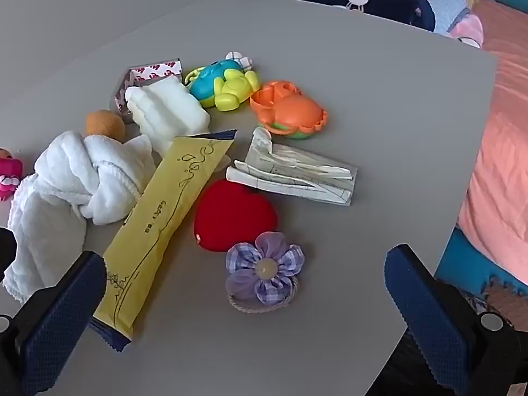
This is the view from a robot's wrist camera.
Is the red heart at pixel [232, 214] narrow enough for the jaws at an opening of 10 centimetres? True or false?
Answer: True
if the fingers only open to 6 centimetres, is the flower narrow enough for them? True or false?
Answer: True
